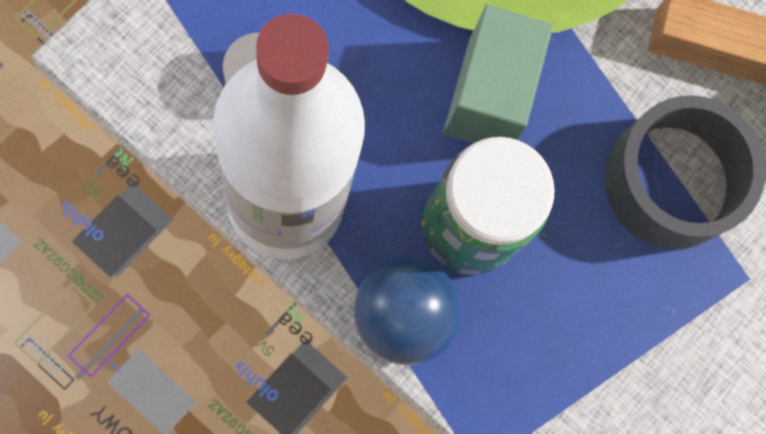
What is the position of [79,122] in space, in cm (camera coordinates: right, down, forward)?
(-35.3, -11.0, 141.3)

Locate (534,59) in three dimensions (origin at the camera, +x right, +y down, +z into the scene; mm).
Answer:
(94, -98, 757)

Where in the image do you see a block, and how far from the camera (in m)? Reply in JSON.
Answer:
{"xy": [498, 76], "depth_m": 0.753}

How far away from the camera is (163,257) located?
4.562 feet

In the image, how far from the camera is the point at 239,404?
136.5 centimetres

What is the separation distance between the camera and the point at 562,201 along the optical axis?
2.658ft

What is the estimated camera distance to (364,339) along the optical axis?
740 mm

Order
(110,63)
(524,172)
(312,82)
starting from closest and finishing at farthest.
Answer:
(312,82) → (524,172) → (110,63)

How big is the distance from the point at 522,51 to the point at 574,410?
232mm

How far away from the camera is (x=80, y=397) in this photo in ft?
4.43

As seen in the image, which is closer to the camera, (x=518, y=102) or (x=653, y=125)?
(x=518, y=102)

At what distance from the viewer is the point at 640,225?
2.579 feet

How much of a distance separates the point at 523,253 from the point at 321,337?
62.0 centimetres

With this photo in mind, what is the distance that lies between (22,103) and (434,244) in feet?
2.63

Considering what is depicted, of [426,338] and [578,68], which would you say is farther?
[578,68]

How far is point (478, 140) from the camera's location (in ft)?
2.63

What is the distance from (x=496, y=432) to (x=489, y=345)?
0.06 m

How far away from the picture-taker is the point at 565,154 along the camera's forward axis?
817mm
